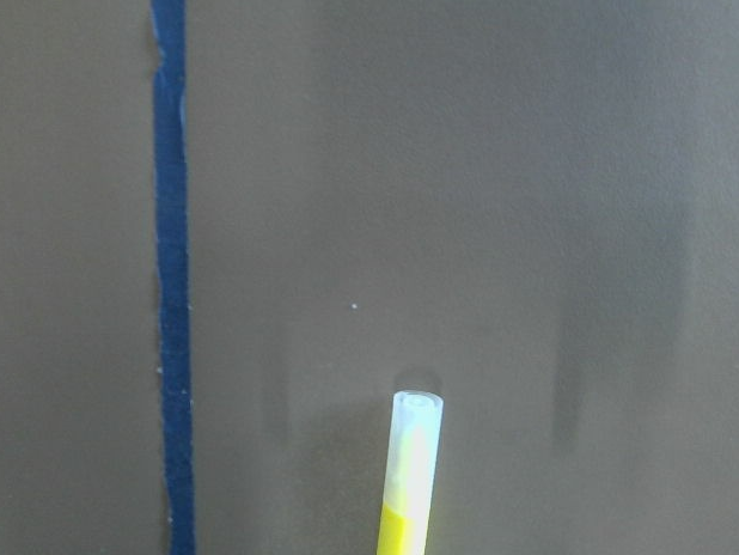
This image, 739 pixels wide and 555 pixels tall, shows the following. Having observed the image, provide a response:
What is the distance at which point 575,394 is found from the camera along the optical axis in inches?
7.16

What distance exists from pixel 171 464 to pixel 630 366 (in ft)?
0.512

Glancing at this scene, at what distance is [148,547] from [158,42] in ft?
0.549

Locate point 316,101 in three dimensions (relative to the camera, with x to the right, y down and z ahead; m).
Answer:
(-0.016, -0.053, 0.166)

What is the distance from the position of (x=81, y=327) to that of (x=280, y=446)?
7.6 centimetres

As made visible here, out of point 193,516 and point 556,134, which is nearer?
point 556,134

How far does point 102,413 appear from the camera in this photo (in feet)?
0.605

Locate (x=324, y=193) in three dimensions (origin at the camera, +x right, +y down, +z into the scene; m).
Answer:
(-0.014, -0.026, 0.171)

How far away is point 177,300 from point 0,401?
7.1 cm

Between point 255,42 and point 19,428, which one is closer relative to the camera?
point 255,42

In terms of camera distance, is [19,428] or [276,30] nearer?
[276,30]

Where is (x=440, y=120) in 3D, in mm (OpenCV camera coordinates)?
(21, -47, 167)

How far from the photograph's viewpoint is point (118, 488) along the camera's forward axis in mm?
189

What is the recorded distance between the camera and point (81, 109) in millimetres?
167

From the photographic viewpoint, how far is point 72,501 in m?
0.191

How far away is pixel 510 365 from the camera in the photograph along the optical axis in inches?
7.09

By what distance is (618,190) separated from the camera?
170 mm

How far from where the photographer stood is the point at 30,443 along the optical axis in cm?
18.7

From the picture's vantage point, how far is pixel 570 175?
169 mm

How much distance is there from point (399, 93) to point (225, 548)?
0.536 ft

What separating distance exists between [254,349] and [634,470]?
13.4cm
